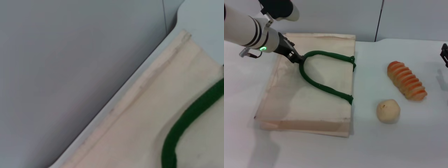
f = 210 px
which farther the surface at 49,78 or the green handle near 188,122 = surface at 49,78
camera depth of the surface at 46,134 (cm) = 32
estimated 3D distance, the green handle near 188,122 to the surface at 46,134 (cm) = 20
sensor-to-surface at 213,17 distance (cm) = 37
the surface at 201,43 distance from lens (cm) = 35
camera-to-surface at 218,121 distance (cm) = 23
